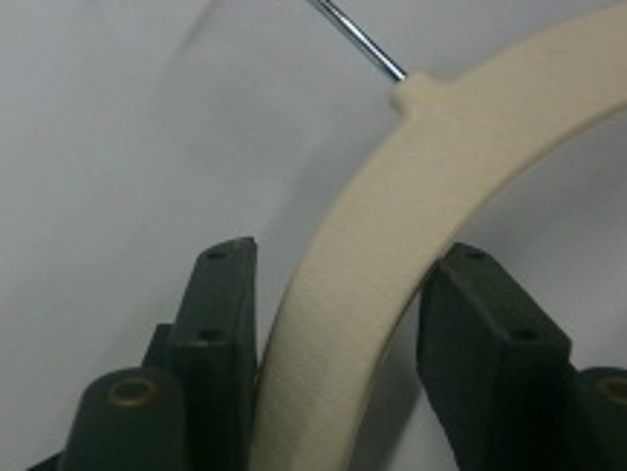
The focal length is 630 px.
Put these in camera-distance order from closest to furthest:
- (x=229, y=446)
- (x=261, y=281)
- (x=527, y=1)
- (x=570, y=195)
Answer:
(x=229, y=446) → (x=261, y=281) → (x=570, y=195) → (x=527, y=1)

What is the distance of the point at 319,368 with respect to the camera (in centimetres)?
8.3

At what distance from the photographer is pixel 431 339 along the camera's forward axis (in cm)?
9.0

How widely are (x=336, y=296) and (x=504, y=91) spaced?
0.036 m

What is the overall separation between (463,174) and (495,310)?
20mm

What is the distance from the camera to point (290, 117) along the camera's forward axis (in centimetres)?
13.9

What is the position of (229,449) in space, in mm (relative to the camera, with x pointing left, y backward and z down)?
(10, -74, 25)

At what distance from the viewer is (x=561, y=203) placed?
12.7 cm

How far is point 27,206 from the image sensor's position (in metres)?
0.134

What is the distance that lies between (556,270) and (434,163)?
49 mm

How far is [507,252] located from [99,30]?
0.109 m

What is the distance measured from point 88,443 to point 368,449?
63 millimetres

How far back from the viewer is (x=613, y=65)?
0.086m

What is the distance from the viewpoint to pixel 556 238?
124 millimetres

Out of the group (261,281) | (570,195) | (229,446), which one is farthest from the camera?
(570,195)

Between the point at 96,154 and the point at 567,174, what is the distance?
3.96 inches

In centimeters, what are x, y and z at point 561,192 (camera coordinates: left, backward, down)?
(-5.0, -12.8, -0.9)

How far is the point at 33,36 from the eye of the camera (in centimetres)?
15.3

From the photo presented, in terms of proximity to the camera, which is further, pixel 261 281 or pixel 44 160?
pixel 44 160

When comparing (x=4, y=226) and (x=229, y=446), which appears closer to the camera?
(x=229, y=446)

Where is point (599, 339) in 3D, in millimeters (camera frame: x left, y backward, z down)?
(-52, -116, 19)

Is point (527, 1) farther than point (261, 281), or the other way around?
point (527, 1)

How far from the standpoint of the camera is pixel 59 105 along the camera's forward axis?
144 mm
